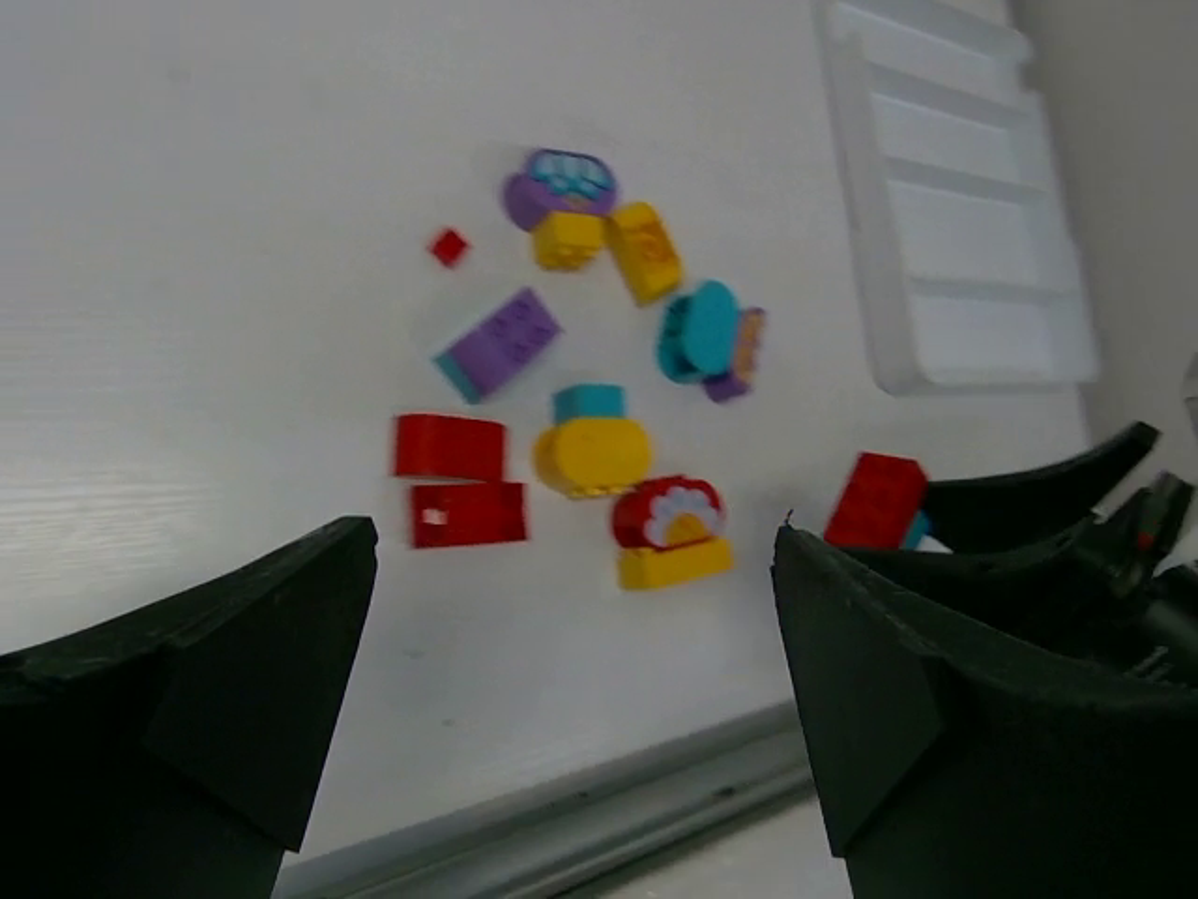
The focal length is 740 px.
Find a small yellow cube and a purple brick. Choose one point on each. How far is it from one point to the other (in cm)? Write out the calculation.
Small yellow cube: at (568, 238), depth ≈ 41.5 cm
Purple brick: at (513, 336), depth ≈ 38.0 cm
Difference in the image plane ≈ 6.6 cm
Depth difference = 41.5 - 38.0 = 3.5 cm
Straight-line distance = √(difference in the image plane² + depth difference²) = √(6.6² + 3.5²) = 7.5 cm
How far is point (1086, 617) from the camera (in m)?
0.268
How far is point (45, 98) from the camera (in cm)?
32.0
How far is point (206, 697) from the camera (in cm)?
8.8
